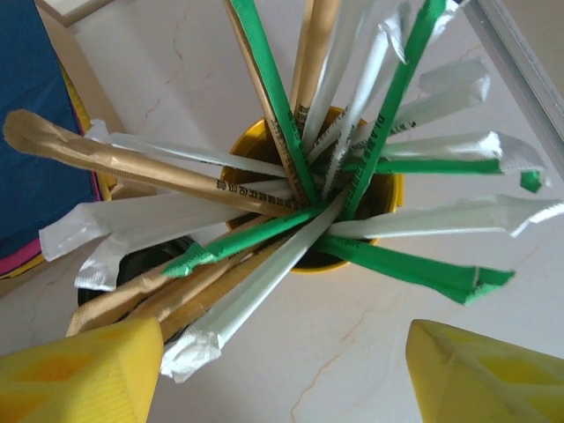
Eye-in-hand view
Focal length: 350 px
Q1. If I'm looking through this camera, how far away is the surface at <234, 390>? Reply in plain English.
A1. The distance from the camera to the surface at <234, 390> comes out to 29.3cm.

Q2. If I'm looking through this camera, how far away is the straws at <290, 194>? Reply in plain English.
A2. The distance from the camera to the straws at <290, 194> comes out to 22.0cm.

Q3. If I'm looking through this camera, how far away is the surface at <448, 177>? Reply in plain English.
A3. The distance from the camera to the surface at <448, 177> comes out to 28.3cm.

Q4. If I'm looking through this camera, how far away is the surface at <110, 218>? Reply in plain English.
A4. The distance from the camera to the surface at <110, 218> comes out to 13.9cm.

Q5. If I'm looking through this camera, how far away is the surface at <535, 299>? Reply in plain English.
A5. The distance from the camera to the surface at <535, 299> comes out to 26.2cm.

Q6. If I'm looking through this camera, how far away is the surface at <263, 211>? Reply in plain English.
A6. The distance from the camera to the surface at <263, 211> comes out to 19.4cm.

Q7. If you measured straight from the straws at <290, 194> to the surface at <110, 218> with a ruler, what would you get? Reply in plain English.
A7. As the crow flies, the straws at <290, 194> to the surface at <110, 218> is 11.1cm.

